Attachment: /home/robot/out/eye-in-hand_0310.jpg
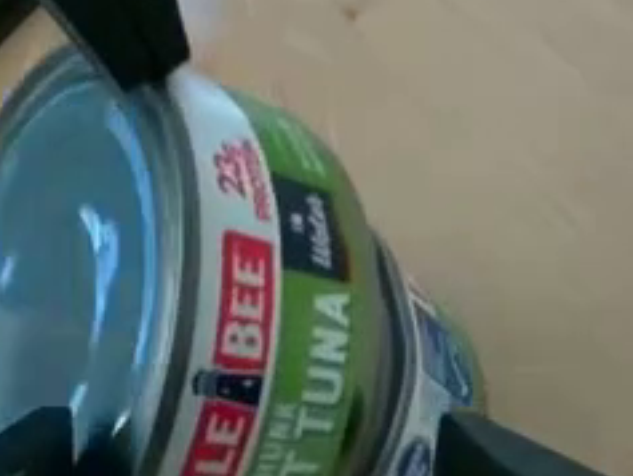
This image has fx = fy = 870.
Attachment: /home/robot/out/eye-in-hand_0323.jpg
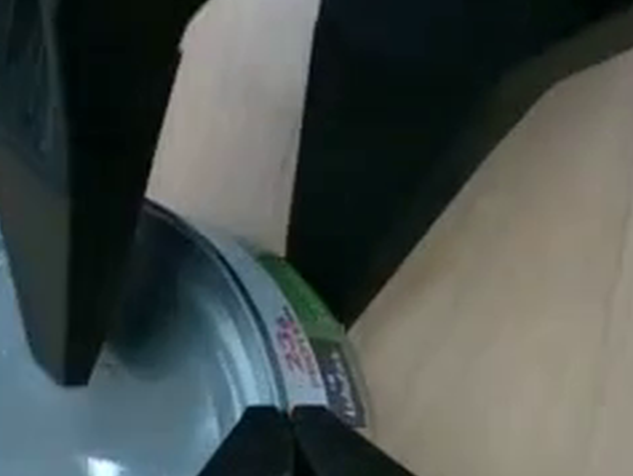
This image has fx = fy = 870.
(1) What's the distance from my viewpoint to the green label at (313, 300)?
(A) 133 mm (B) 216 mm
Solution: (A) 133 mm
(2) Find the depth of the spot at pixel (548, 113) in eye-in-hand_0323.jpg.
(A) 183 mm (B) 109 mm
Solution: (A) 183 mm
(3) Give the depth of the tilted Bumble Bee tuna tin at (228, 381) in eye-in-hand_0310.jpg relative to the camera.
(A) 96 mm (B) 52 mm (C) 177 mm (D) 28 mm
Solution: (A) 96 mm
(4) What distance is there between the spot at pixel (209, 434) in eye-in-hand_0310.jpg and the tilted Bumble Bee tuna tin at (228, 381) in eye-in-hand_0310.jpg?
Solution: 6 mm
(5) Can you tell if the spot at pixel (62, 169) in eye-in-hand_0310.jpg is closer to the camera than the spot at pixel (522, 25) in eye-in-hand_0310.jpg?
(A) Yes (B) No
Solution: (A) Yes
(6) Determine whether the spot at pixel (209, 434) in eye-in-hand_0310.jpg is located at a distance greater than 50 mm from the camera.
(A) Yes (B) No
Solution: (A) Yes
